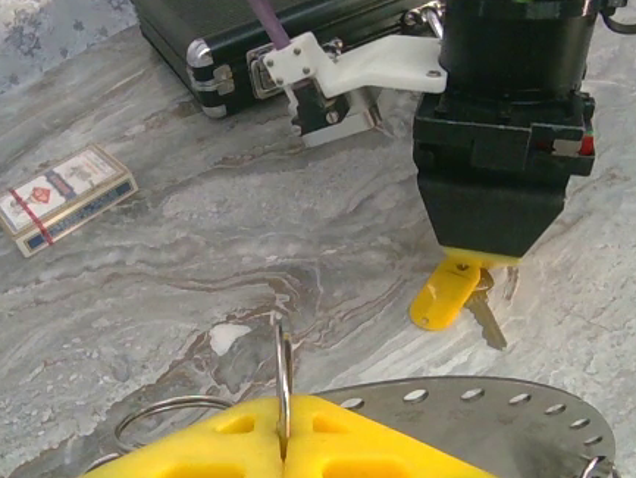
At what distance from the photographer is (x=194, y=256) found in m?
0.345

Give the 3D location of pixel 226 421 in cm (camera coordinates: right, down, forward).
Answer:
(-1.3, 2.6, 8.2)

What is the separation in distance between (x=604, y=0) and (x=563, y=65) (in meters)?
0.025

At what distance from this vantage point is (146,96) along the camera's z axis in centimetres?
49.7

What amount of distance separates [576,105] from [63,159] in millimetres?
339

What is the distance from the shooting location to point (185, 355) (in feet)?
0.967

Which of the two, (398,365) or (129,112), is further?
(129,112)

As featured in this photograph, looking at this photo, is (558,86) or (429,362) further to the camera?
(429,362)

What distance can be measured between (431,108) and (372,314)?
0.116 meters

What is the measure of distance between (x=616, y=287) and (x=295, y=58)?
0.190 meters

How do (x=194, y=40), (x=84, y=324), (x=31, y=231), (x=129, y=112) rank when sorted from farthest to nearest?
(x=129, y=112), (x=194, y=40), (x=31, y=231), (x=84, y=324)

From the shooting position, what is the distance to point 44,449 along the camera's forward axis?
26.5 cm

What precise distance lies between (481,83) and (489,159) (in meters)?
0.030

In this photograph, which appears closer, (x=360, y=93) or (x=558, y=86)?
(x=558, y=86)

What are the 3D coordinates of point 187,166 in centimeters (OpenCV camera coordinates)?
(-9.5, -5.2, 41.2)

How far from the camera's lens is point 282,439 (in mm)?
77

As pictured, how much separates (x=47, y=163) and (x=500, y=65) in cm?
36.1

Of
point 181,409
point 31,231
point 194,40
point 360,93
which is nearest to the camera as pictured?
point 360,93

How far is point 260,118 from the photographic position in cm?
44.5

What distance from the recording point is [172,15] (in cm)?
45.0

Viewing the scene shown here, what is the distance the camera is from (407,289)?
30.7 cm

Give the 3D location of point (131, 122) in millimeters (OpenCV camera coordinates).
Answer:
(-156, -97, 469)

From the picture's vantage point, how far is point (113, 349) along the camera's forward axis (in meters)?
0.303
